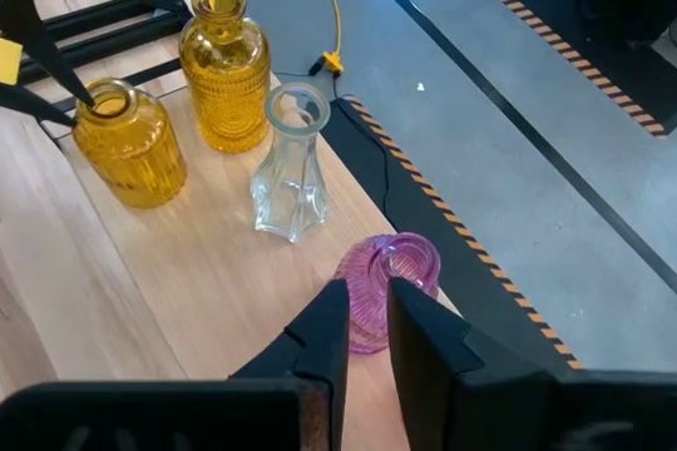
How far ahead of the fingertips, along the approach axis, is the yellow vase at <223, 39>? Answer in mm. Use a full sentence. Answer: Along the tool axis, the yellow vase at <223, 39> sits beyond the tool tip by 198 millimeters.
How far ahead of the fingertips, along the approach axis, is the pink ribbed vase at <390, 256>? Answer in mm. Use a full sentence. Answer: Along the tool axis, the pink ribbed vase at <390, 256> sits beyond the tool tip by 87 millimeters.
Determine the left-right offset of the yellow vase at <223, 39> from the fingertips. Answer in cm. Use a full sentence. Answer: The left-right offset of the yellow vase at <223, 39> with respect to the end effector is 8.2 centimeters to the left.
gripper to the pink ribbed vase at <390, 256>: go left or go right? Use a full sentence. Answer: From the hand's current position, the pink ribbed vase at <390, 256> is to the right.
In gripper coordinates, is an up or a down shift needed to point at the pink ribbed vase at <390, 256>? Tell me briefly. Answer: Move down.
